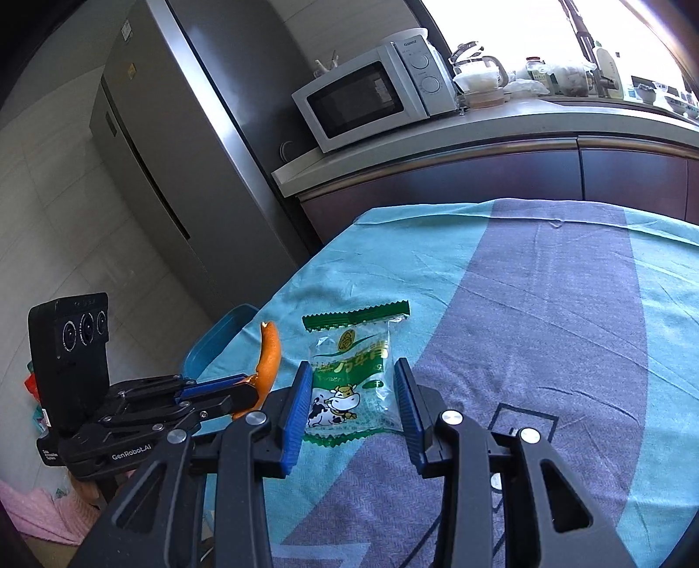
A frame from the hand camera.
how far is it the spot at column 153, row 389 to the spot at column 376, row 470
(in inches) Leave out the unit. 6.8
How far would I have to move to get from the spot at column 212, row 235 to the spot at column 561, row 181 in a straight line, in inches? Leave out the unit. 41.0
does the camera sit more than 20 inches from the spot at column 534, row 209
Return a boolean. False
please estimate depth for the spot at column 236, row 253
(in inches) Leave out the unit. 34.3
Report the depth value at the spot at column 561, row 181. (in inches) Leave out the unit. 15.0
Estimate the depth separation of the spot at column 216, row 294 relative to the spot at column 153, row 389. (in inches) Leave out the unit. 40.6
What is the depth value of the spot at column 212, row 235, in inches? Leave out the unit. 33.6
